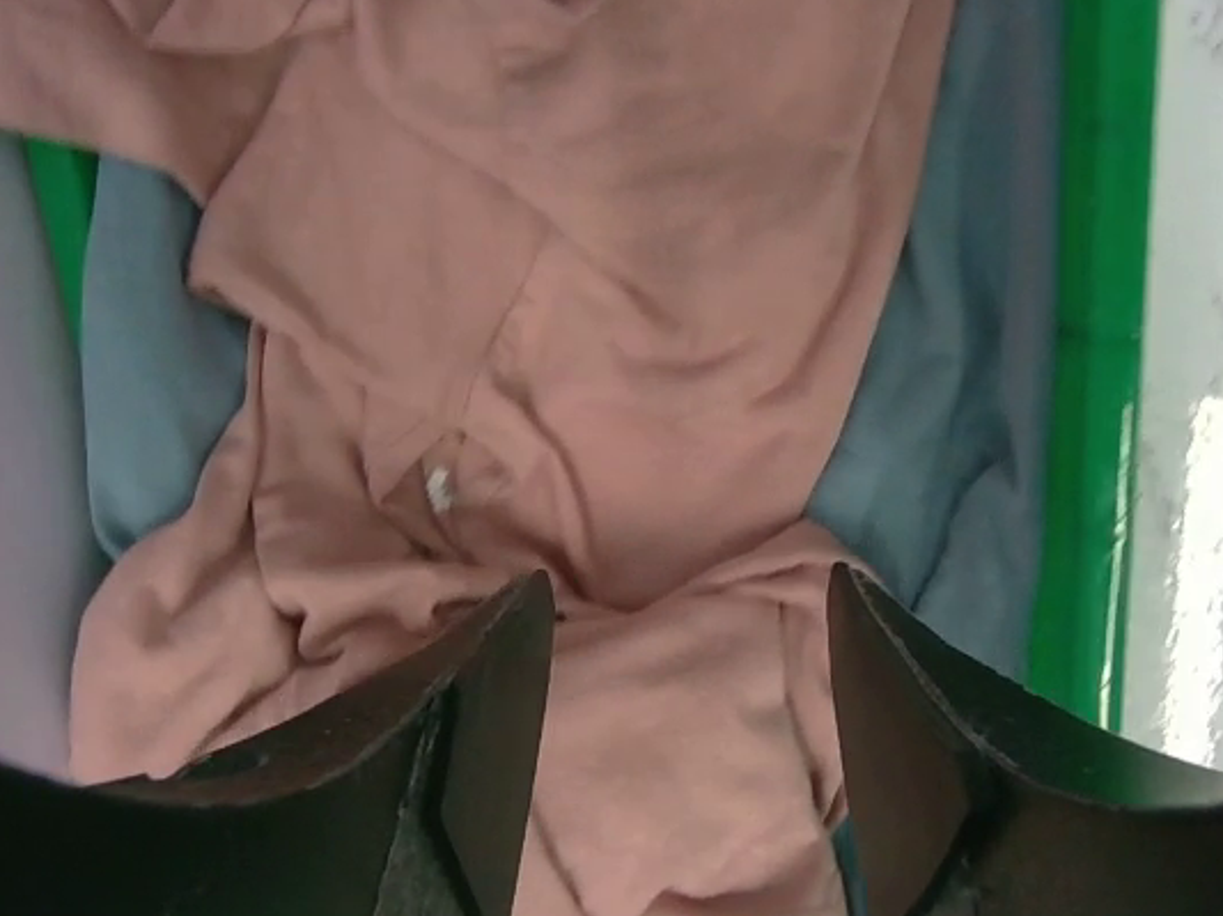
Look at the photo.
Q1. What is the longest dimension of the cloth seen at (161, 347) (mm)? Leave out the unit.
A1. 85

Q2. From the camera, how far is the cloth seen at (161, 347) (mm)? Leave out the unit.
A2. 216

